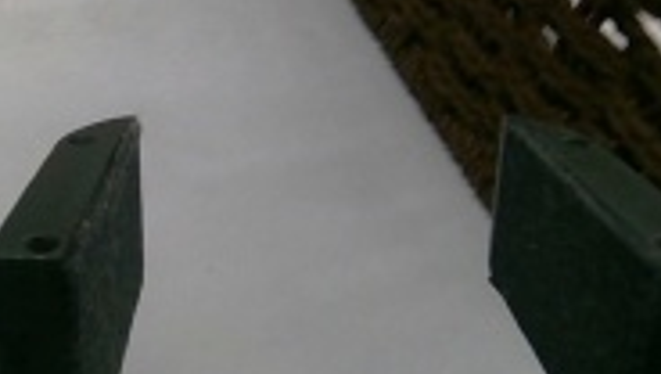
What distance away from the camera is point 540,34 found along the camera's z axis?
0.618 feet

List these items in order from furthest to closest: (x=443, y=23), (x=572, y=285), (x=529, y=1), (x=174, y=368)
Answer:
(x=443, y=23), (x=529, y=1), (x=174, y=368), (x=572, y=285)

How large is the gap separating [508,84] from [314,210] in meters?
0.057

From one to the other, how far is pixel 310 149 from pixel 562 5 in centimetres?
7.1

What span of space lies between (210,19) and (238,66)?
0.069 feet

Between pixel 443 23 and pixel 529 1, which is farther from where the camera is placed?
pixel 443 23

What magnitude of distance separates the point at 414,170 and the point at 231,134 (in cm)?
5.0

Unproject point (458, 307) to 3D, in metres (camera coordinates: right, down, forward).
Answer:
(0.029, 0.028, 0.190)

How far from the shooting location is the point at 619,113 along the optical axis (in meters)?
0.174

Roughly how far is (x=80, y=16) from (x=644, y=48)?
0.148 m

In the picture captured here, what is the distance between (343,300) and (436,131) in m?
0.064

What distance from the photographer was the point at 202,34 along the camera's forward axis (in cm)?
22.7

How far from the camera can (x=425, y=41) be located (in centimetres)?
22.2

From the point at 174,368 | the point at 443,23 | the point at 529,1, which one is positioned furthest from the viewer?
the point at 443,23

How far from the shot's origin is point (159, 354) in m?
0.164

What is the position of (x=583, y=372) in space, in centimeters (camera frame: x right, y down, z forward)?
(2.6, 1.9, 8.7)

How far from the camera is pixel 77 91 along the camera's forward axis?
7.95 inches

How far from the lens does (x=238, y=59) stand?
0.735ft

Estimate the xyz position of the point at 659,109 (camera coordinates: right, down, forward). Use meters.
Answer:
(0.067, -0.016, 0.168)

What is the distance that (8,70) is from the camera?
20.1 centimetres

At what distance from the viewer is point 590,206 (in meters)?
0.084

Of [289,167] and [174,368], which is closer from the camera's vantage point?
[174,368]
